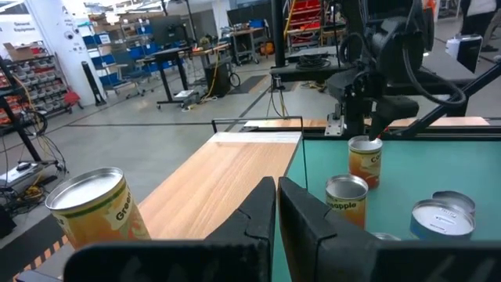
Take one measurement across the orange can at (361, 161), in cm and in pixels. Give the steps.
Actual size ≈ 6.3 cm
Edges: (348, 160), (380, 163)
Apparent size = √((380 - 348)² + (163 - 160)²) = 32 px
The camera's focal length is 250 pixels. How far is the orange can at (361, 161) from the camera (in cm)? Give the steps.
Depth = focal length · actual size / apparent size = 250 · 6.3 / 32 = 49.2 cm
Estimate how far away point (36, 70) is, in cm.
453.9
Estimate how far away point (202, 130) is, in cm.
327.9
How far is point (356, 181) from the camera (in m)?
0.420
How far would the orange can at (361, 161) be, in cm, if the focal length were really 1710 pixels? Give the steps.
Depth = focal length · actual size / apparent size = 1710 · 6.3 / 32 = 336.7 cm
